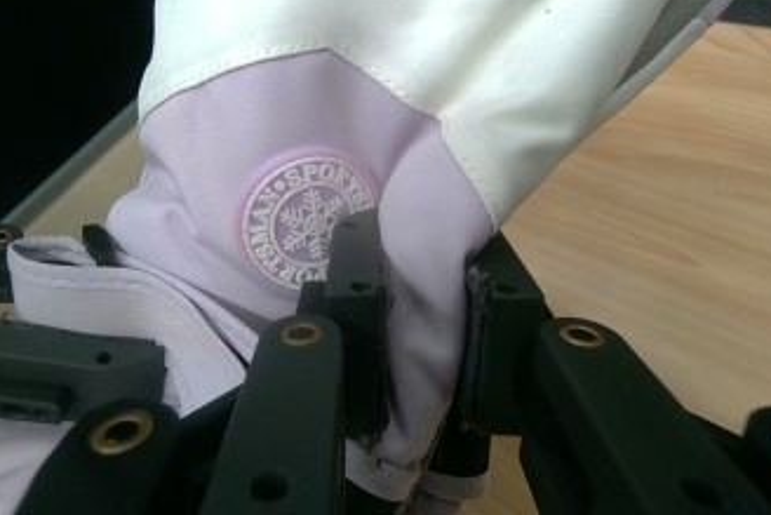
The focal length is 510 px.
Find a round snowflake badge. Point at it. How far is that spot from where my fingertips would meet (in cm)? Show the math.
Where the fingertips would meet: at (401, 262), depth: about 11.2 cm
Round snowflake badge: at (316, 191), depth: about 9.1 cm
Ahead = object depth - fingertip depth = 9.1 - 11.2 = -2.1 cm
Right of the fingertips: about -1.7 cm
Down from the fingertips: about -1.4 cm
Distance = sqrt(ahead^2 + right^2 + down^2) = sqrt((-2.1)^2 + (-1.7)^2 + (-1.4)^2) = 3.0 cm
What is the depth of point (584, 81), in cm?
8.1
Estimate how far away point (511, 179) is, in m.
0.083
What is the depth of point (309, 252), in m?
0.094
